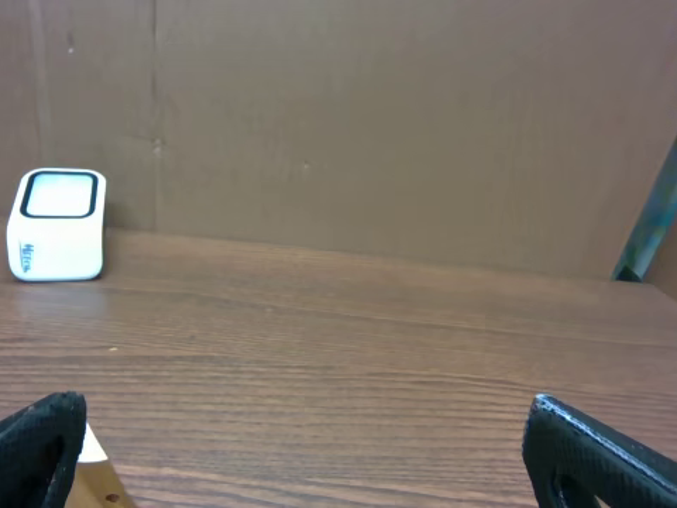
Query: Estimate the camera's range to the spot at 292,445. Give it in mm. Roughly is fine. Just the number.
Result: 327
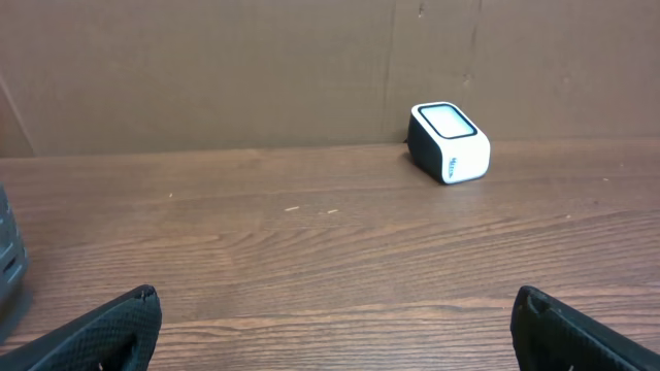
Query: Estimate the camera's range to the spot at 363,192. Give it in mm. Roughly is fine. Just the number.
Result: 486
